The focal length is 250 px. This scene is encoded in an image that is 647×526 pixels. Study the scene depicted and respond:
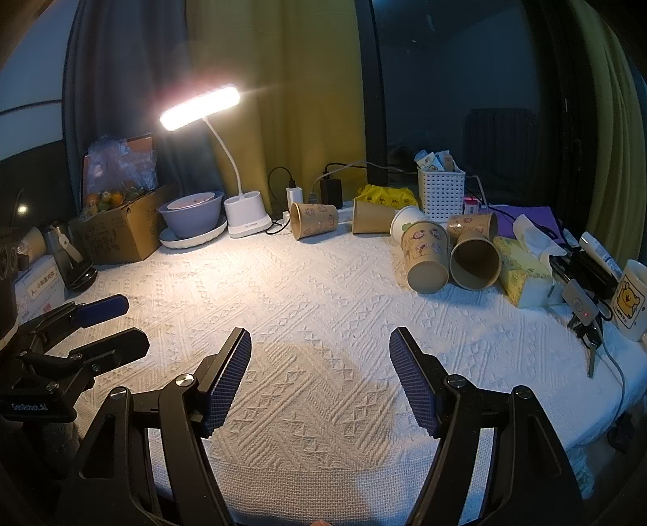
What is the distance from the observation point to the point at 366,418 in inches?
6.71

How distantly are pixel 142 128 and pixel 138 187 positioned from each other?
0.193m

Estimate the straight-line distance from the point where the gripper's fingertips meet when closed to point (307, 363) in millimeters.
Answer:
117

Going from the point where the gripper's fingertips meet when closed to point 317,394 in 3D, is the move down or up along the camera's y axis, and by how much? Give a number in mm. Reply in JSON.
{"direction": "down", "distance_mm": 76}

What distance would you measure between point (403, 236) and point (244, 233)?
1.139ft

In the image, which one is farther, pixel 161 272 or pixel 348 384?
pixel 161 272

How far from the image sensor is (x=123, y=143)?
1.513 feet

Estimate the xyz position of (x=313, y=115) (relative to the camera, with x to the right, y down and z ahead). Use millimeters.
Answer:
(-12, -333, 481)

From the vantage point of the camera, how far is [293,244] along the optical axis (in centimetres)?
48.0

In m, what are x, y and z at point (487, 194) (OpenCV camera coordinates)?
(0.596, -0.253, 0.713)

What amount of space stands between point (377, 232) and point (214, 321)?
1.133 feet

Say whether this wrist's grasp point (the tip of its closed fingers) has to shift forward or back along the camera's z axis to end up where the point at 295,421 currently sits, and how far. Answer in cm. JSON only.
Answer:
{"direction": "forward", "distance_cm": 4.6}

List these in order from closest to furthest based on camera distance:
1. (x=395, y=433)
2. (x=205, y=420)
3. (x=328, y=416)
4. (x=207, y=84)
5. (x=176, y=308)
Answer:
(x=205, y=420) → (x=395, y=433) → (x=328, y=416) → (x=176, y=308) → (x=207, y=84)

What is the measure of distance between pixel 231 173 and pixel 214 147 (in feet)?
0.264

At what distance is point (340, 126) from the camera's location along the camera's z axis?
493 mm

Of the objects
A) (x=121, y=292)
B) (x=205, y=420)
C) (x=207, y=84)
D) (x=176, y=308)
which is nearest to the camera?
(x=205, y=420)

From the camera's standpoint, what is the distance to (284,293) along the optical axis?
0.337 m

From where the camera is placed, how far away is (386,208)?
45.9cm

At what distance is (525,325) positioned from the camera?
8.51 inches

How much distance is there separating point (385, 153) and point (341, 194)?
17.4cm

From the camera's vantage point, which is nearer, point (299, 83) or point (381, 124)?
point (299, 83)

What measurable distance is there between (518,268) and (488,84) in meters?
0.786

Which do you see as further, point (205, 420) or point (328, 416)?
point (328, 416)

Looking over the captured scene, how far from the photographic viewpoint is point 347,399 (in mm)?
189

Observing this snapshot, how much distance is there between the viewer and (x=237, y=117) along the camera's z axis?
0.456 metres

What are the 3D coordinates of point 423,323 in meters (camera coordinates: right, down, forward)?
(0.117, 0.065, 0.257)

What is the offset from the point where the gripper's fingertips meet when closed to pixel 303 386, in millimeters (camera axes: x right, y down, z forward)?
(-15, 72, 77)
